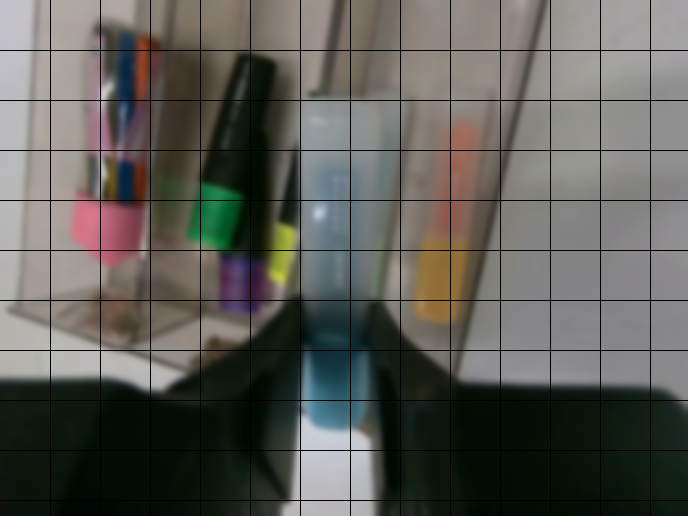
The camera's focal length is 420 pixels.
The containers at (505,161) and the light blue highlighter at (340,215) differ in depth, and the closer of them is the light blue highlighter.
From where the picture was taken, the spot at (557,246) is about 21 centimeters away.
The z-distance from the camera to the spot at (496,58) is 21 centimeters.
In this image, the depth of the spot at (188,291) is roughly 27 centimeters.
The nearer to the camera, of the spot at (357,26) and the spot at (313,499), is the spot at (357,26).
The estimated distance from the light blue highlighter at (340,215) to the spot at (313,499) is 22 centimeters.
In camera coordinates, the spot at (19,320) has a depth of 32 centimeters.
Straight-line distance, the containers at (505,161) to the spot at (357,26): 11 centimeters.
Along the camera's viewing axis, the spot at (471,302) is 23 centimeters out.
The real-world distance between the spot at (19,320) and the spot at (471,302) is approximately 33 centimeters.
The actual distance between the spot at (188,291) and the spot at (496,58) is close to 22 centimeters.
